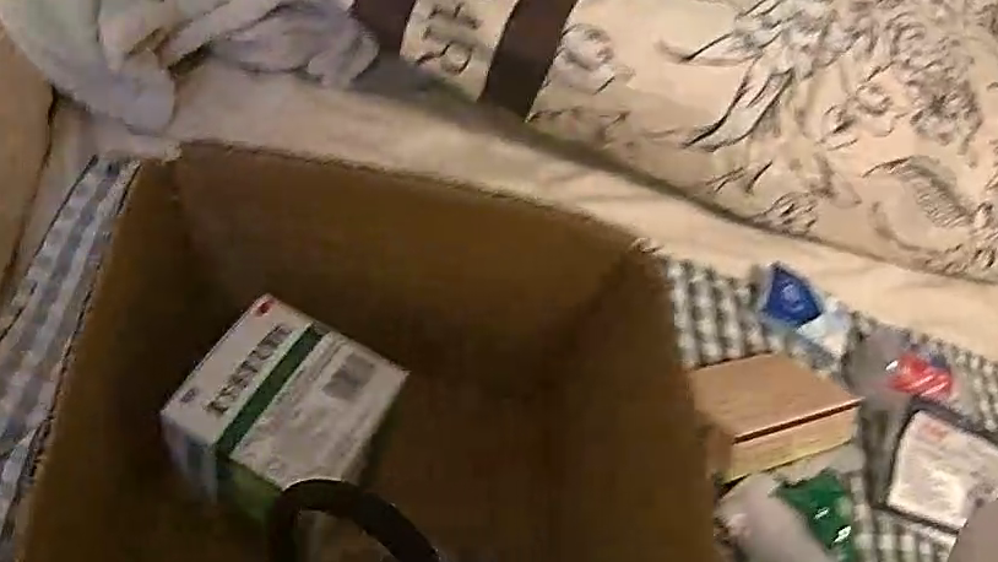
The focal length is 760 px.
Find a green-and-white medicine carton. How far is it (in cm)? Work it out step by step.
Position in the image: (282, 405)
Opposite edges: (229, 500), (322, 325)
Size in the image = sqrt((322 - 229)^2 + (500 - 325)^2) = 198 px
Physical size ≈ 8.3 cm
Depth = focal length * physical size / size in the image = 760 * 8.3 / 198 = 31.9 cm
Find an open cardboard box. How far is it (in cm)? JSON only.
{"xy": [166, 528], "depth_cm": 33.1}
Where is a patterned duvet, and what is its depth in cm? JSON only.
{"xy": [826, 12], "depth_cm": 42.7}
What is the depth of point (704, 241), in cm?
51.4
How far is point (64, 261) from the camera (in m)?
0.407
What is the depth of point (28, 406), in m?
0.354
